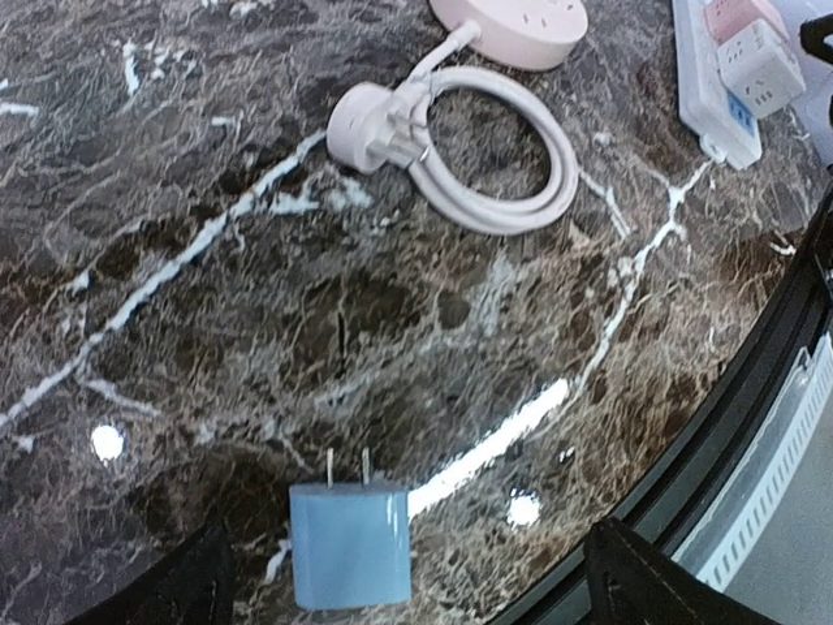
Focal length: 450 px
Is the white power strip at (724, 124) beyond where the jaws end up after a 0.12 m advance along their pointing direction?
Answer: Yes.
